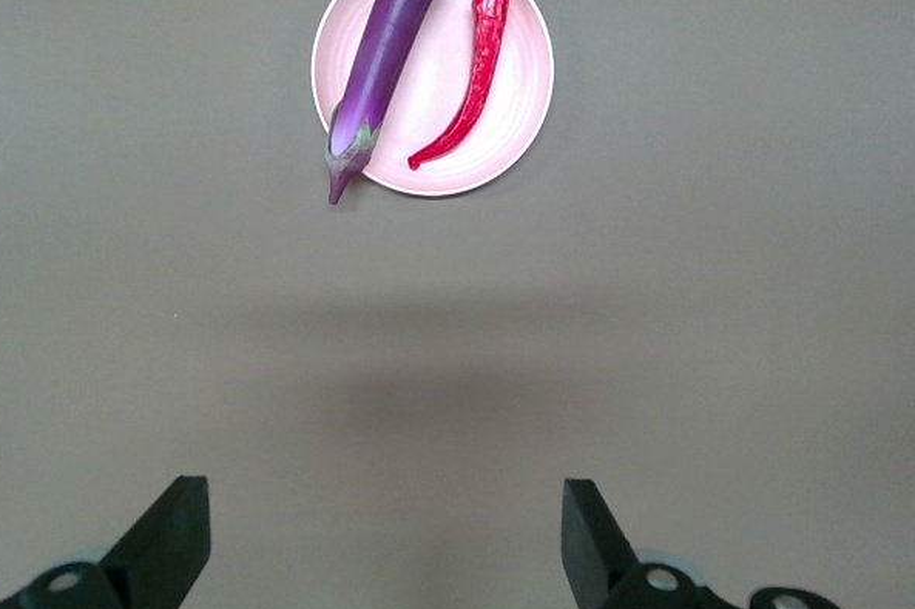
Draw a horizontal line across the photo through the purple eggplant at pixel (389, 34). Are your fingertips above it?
no
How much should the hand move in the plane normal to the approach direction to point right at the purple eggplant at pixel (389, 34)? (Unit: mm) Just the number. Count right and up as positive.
[-17, 210]
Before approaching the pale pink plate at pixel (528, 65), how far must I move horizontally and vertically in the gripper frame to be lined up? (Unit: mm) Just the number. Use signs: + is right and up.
[93, 197]
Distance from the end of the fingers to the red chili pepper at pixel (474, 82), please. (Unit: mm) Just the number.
388
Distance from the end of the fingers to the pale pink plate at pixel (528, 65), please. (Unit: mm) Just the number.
406
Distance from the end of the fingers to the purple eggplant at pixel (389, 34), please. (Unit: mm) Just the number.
368
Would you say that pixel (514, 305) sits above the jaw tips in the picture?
yes
